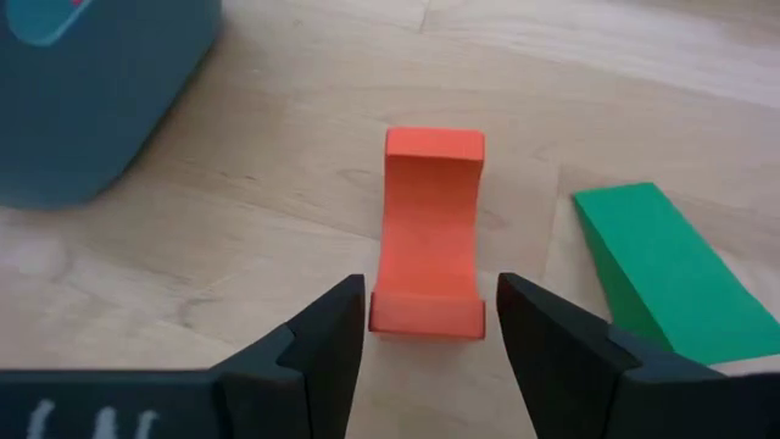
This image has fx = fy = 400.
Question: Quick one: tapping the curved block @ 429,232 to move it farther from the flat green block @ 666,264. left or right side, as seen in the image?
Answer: right

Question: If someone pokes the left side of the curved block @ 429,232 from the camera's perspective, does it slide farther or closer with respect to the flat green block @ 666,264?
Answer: closer

